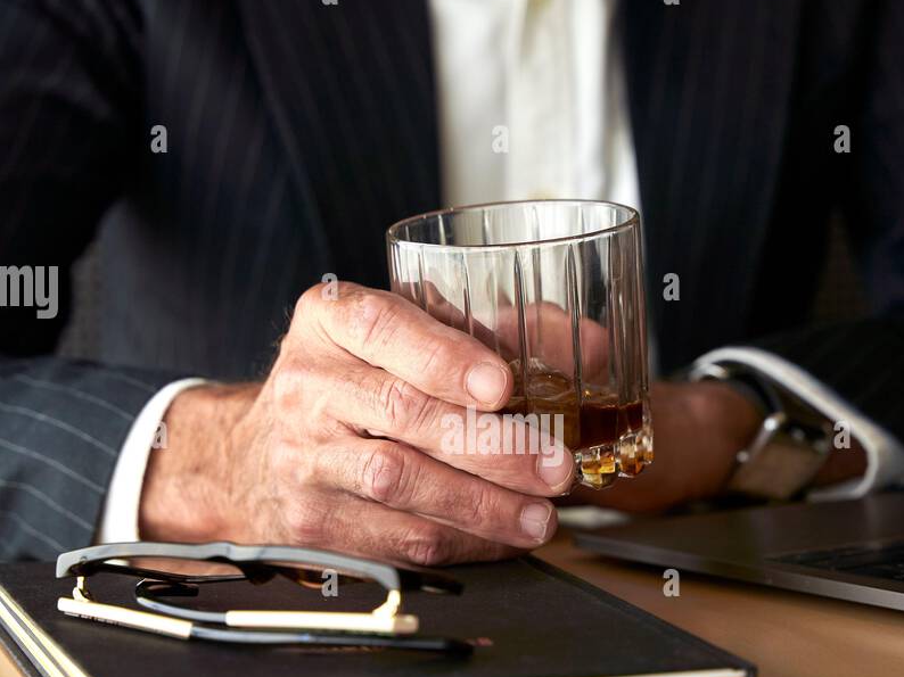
How far does the whisky glass lie from the point of view of this shot?
A) 91.1 inches B) 52.4 inches C) 30.1 inches
=> C)
Estimate how far from the lens the white shirt cuff located at (843, 414) is.
A) 38.5 inches B) 18.7 inches C) 9.1 inches
=> A)
What's the depth of the wristwatch in this frame?
A) 38.5 inches B) 72.0 inches
=> A)
Now find how far the wristwatch located at (777, 436) is from the white shirt cuff located at (843, 414).
A) 1.2 inches B) 3.7 inches C) 2.1 inches D) 0.7 inches
=> A)
